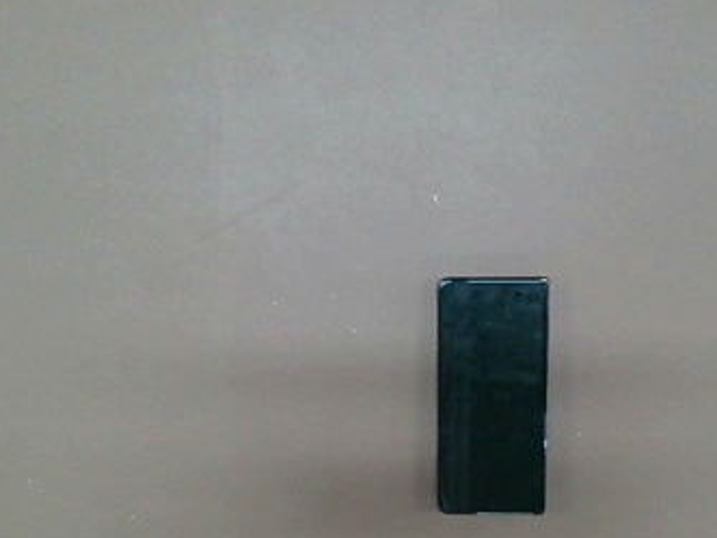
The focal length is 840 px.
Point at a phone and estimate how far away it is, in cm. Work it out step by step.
Pixel: (491, 396)
Opposite edges: (493, 277), (493, 513)
Size in the image = 513 - 277 = 236 px
True size ≈ 15.5 cm
Depth = focal length * true size / size in the image = 840 * 15.5 / 236 = 55.2 cm
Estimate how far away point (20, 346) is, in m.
0.548
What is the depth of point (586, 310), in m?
0.543
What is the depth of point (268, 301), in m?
0.544
